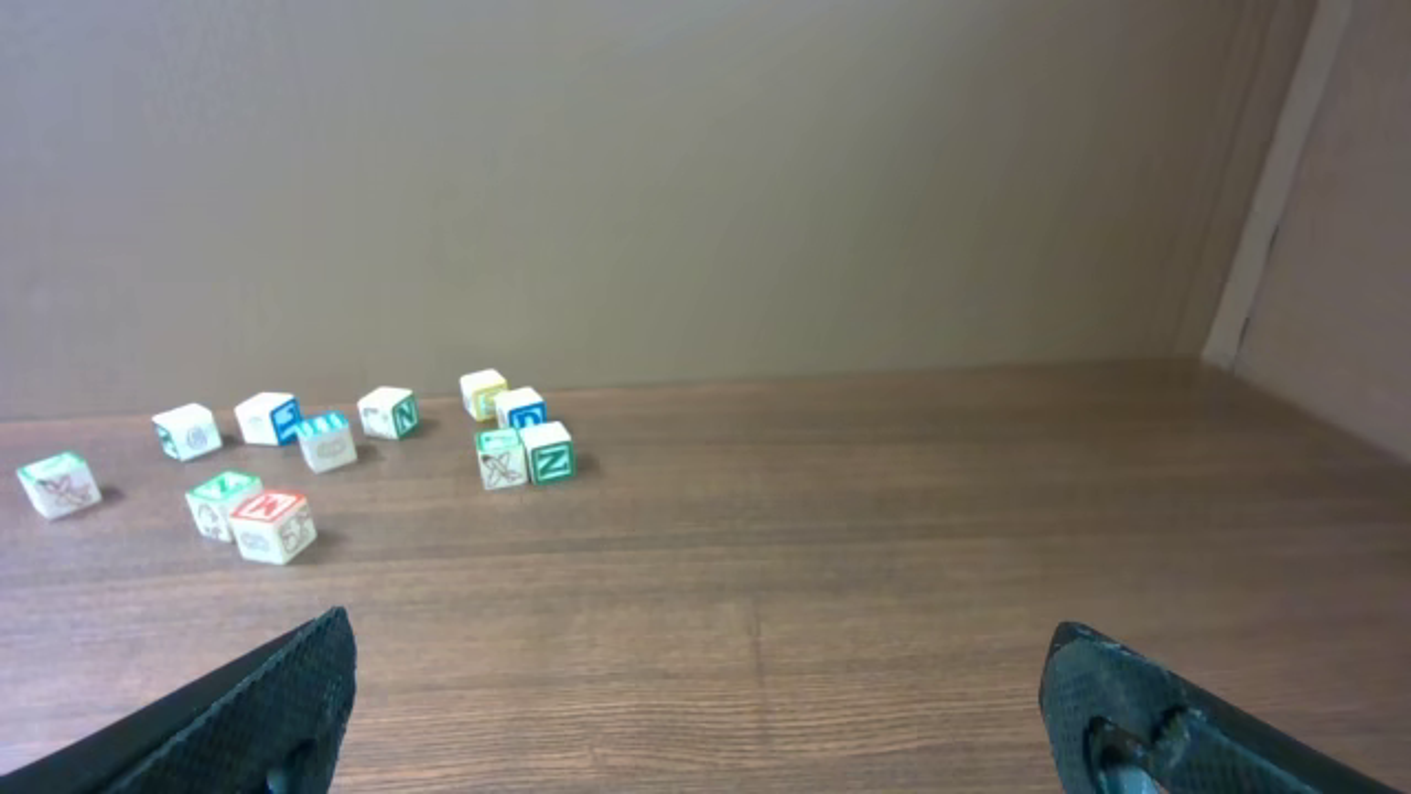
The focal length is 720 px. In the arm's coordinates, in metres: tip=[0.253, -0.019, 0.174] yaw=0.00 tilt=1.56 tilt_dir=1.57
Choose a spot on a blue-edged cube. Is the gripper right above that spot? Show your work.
Blue-edged cube: pixel (545, 440)
Spot straight below the gripper: below the picture
Offset right in the picture ≈ -0.106 m
Offset up in the picture ≈ 0.355 m
Picture right, in the arm's axes = (cos(yaw), sin(yaw)) = (cos(0.00), sin(0.00)) = (1.000, 0.000)
Picture up, in the arm's axes = (-sin(yaw), cos(yaw)) = (0.000, 1.000)
Move = offset right × picture right + offset up × picture up = -0.106 × (1.000, 0.000) + 0.355 × (0.000, 1.000) = (-0.106, 0.355) m
Target = tip + move = (0.253, -0.019) + (-0.106, 0.355) = (0.147, 0.336) m
Distance to move = √((-0.106)² + 0.355²) = 0.370 m
Lined up (within 0.02 m)? 0.370 ≥ 0.02, so no
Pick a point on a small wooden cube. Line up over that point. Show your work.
Small wooden cube: pixel (212, 499)
Spot straight below the gripper: below the picture
Offset right in the picture ≈ -0.295 m
Offset up in the picture ≈ 0.288 m
Picture right, in the arm's axes = (cos(yaw), sin(yaw)) = (cos(0.00), sin(0.00)) = (1.000, 0.000)
Picture up, in the arm's axes = (-sin(yaw), cos(yaw)) = (0.000, 1.000)
Move = offset right × picture right + offset up × picture up = -0.295 × (1.000, 0.000) + 0.288 × (0.000, 1.000) = (-0.295, 0.288) m
Target = tip + move = (0.253, -0.019) + (-0.295, 0.288) = (-0.042, 0.269) m
Distance to move = √((-0.295)² + 0.288²) = 0.412 m
Lined up before the move (within 0.02 m)? 0.412 ≥ 0.02, so no
